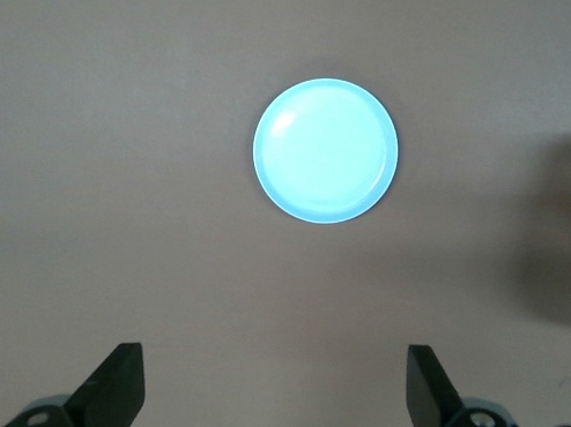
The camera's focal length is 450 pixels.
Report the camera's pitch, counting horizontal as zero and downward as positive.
80°
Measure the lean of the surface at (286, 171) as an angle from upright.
88°
